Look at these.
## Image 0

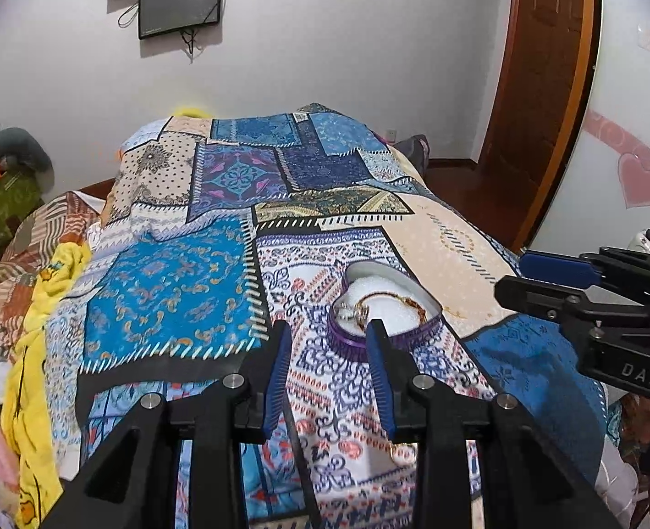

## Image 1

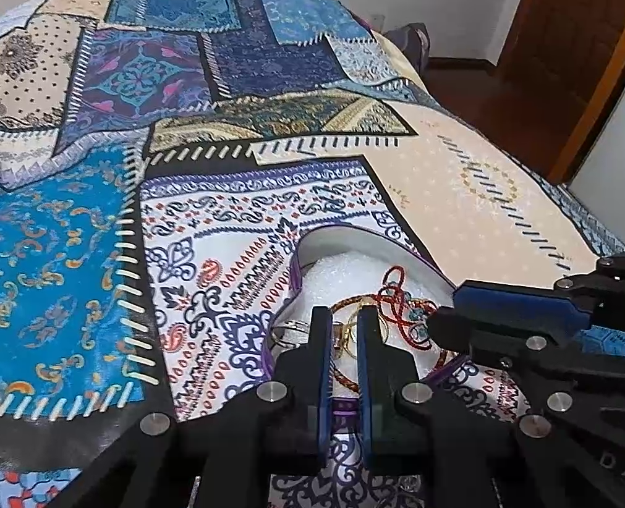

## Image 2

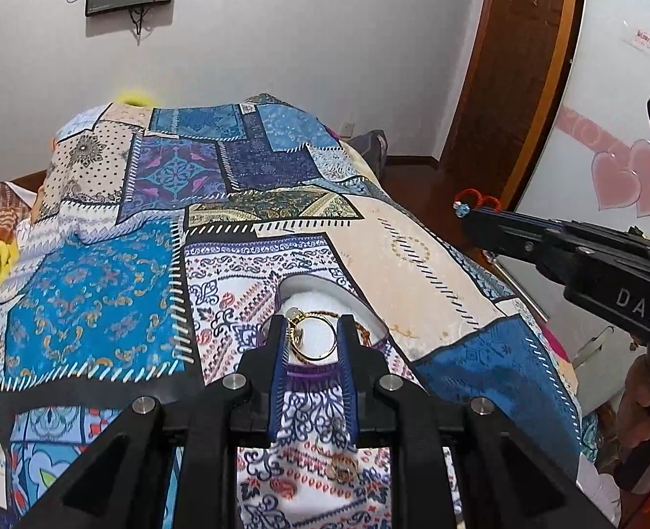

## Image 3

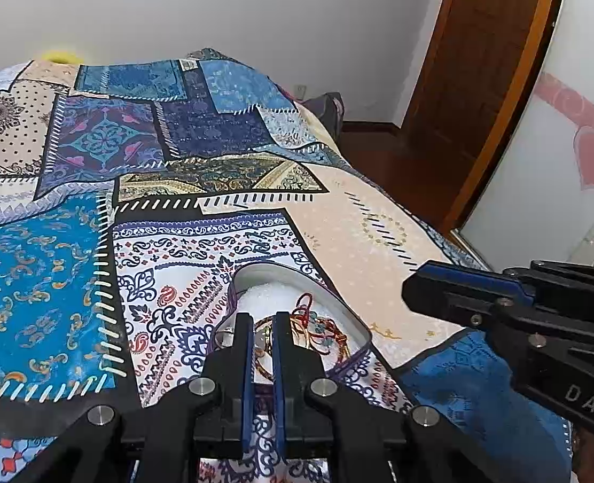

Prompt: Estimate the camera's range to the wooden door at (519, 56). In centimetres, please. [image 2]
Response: 122

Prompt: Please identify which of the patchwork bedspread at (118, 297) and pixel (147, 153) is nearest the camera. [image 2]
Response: patchwork bedspread at (118, 297)

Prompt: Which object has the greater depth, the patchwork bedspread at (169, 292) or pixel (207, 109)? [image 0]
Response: pixel (207, 109)

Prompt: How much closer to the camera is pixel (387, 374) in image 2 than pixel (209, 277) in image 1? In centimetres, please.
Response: 11

